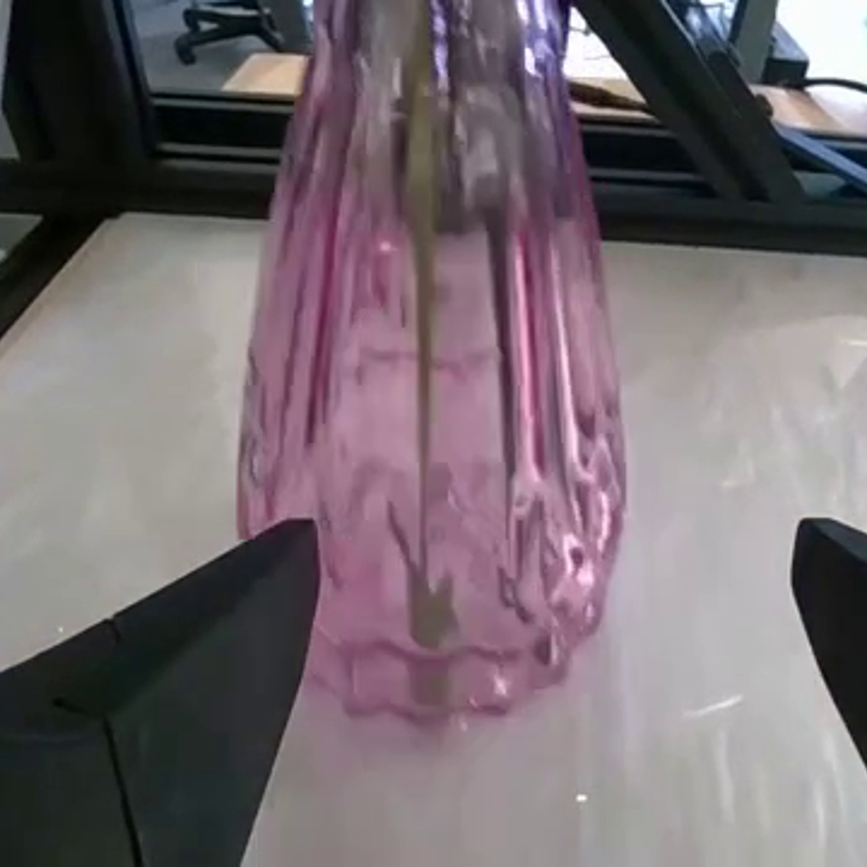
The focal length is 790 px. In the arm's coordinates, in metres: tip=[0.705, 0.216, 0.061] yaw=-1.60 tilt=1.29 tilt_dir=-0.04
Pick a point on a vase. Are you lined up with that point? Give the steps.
Vase: at (453, 612)
Spot straight below the gripper: (556, 709)
Gap right in the picture ≈ -0.017 m
Gap up in the picture ≈ 0.010 m
Picture right, in the arm's axes = (cos(yaw), sin(yaw)) = (cos(-1.60), sin(-1.60)) = (-0.029, -1.000)
Picture up, in the arm's axes = (-sin(yaw), cos(yaw)) = (1.000, -0.029)
Move = gap right × picture right + gap up × picture up = -0.017 × (-0.029, -1.000) + 0.010 × (1.000, -0.029) = (0.010, 0.017) m
Target = tip + move = (0.705, 0.216) + (0.010, 0.017) = (0.715, 0.233) m
Length of the move = √(0.010² + 0.017²) = 0.01972 m
Lined up (within 0.02 m)? 0.01972 < 0.02, so yes
